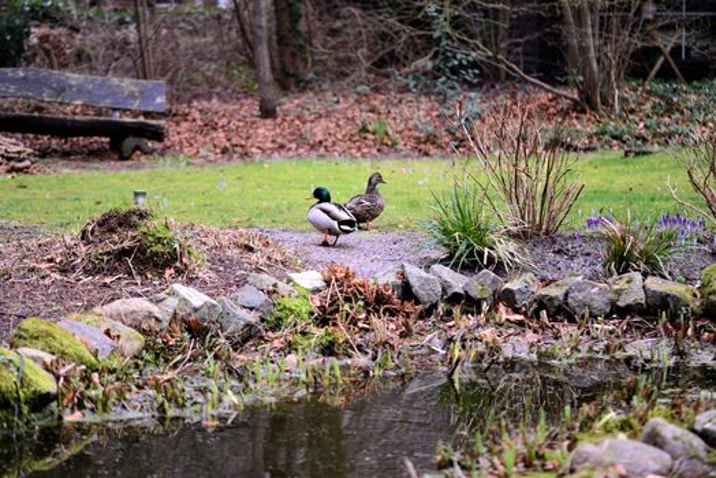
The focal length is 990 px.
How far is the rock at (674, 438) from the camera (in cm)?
469.5
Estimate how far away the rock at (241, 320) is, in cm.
712.9
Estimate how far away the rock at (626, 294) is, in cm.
792.4
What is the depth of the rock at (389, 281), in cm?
810.2
